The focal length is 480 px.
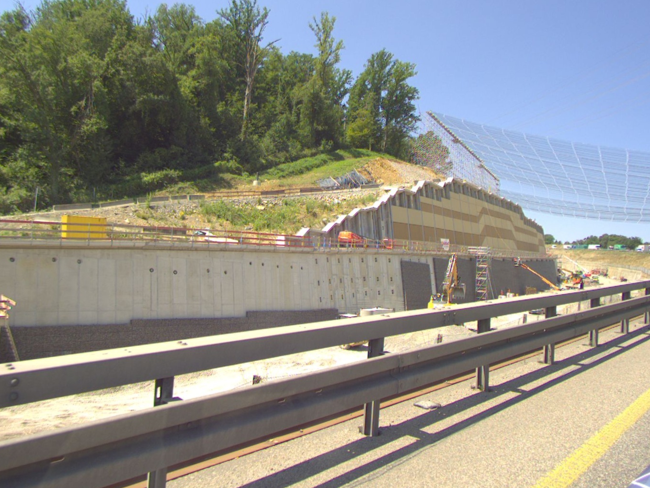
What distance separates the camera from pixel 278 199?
64425mm

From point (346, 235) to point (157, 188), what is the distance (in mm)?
27642

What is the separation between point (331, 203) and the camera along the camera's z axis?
6576cm

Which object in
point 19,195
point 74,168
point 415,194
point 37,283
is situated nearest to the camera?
point 37,283

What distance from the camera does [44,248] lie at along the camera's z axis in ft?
94.0

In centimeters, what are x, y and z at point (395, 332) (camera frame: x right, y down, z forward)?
(630, 773, 4419)

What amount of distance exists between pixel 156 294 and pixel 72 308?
638 centimetres

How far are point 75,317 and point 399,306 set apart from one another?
41.1 metres

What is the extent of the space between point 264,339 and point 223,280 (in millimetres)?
5926

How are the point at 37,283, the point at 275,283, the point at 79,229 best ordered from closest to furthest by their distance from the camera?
1. the point at 37,283
2. the point at 79,229
3. the point at 275,283

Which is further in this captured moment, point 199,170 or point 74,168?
point 199,170

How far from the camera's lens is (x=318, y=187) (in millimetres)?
70955

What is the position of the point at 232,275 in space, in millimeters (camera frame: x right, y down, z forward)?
(-7962, 2588, 40258)

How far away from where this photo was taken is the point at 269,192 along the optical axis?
64.9 meters

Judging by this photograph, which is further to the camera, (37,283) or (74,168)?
(74,168)

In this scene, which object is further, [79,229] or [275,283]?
[275,283]

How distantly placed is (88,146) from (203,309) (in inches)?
1406

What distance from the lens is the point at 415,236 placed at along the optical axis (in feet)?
246

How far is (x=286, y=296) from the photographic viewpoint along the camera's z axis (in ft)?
148

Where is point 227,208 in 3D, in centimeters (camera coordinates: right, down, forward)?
(-1203, -419, 5767)

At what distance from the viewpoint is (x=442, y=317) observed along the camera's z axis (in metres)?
46.5

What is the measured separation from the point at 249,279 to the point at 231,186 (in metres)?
33.9

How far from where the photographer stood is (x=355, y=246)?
185 feet
